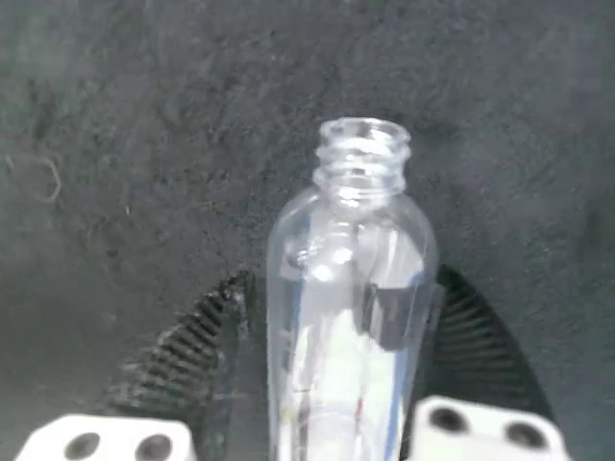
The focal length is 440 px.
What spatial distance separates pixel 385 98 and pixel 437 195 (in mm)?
33

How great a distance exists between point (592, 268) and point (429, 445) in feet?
0.322

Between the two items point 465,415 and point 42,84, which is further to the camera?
point 42,84

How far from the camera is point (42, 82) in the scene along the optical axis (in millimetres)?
115

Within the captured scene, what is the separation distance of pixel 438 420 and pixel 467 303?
0.119 feet

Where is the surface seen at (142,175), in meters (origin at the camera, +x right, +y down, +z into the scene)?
(-0.046, -0.014, 0.126)

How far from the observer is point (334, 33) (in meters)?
0.108

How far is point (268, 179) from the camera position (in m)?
0.126

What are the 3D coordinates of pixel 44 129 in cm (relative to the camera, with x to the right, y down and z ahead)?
(-7.1, -2.7, 12.1)

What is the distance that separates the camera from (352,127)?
114 millimetres

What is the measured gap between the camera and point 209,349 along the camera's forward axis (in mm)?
100

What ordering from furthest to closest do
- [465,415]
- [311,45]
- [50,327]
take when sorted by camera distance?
[50,327], [311,45], [465,415]

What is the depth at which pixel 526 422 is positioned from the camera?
0.077 m

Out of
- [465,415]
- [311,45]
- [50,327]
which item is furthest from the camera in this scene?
[50,327]

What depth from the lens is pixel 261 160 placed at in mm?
123

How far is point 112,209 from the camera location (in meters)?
0.132

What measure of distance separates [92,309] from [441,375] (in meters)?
0.116

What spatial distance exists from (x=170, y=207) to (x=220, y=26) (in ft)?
0.174

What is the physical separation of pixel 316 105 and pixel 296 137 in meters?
0.010

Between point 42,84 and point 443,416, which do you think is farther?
point 42,84

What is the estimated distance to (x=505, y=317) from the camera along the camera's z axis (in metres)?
0.148

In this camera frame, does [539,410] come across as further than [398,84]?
No

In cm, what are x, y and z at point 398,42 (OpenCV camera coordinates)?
(2.4, -4.5, 10.8)
